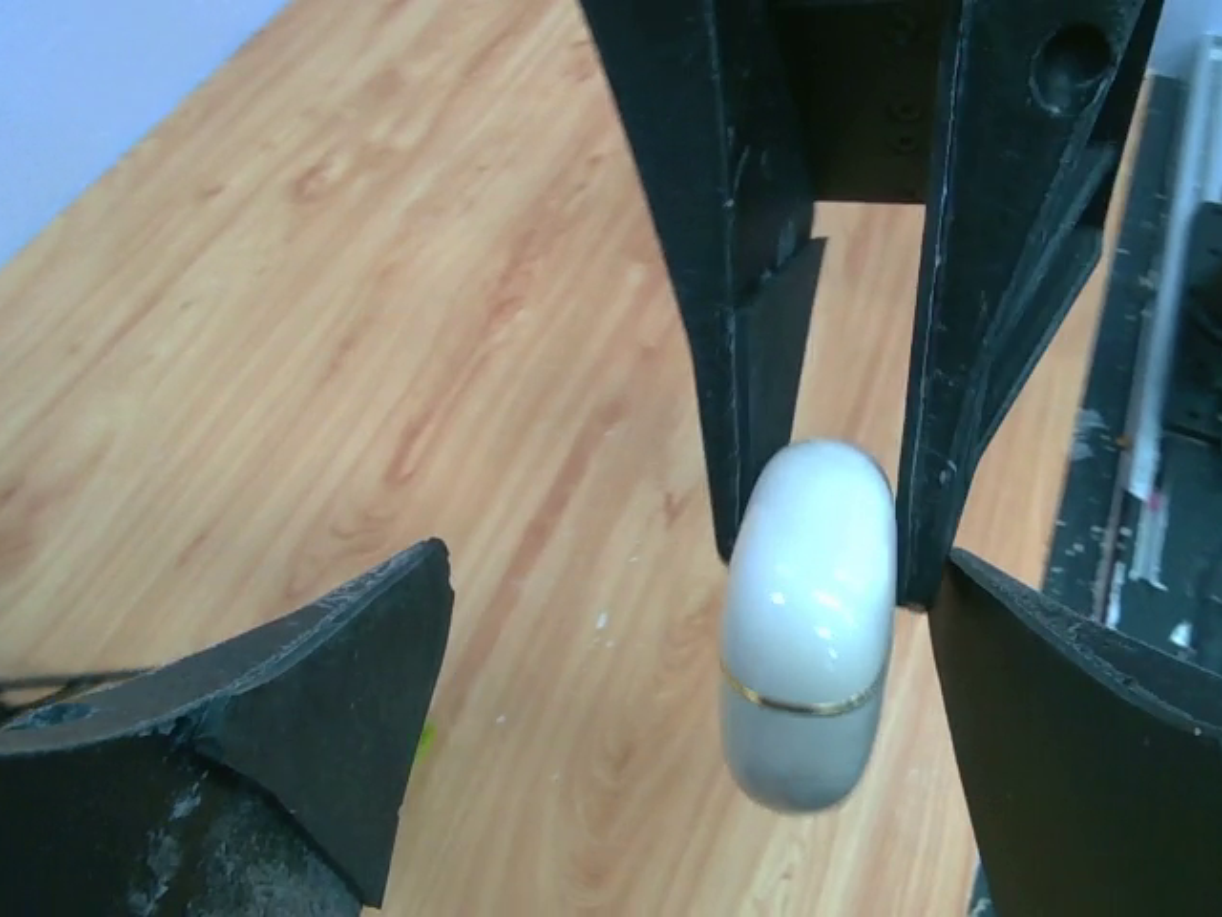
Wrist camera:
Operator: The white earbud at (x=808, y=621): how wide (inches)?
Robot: 0.8 in
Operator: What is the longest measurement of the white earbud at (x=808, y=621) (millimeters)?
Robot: 51 mm
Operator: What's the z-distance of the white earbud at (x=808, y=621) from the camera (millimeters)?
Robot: 98 mm
